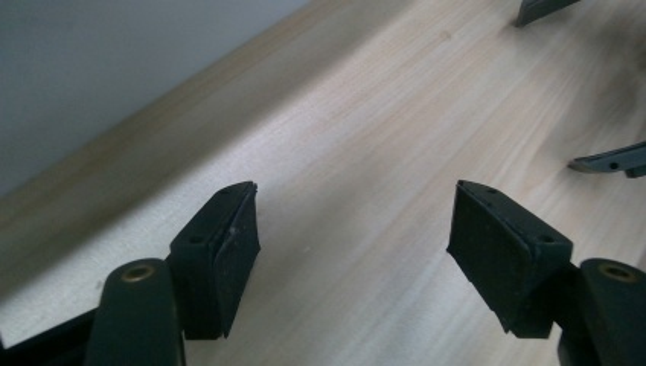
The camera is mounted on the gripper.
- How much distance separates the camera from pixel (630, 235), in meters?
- ~0.174 meters
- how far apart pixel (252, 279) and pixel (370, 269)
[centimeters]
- ~4.5 centimeters
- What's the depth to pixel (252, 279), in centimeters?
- ~11.3 centimeters
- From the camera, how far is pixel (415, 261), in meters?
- ~0.133 meters
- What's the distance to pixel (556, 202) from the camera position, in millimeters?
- ~163 millimeters
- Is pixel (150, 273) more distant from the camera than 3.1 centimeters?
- yes
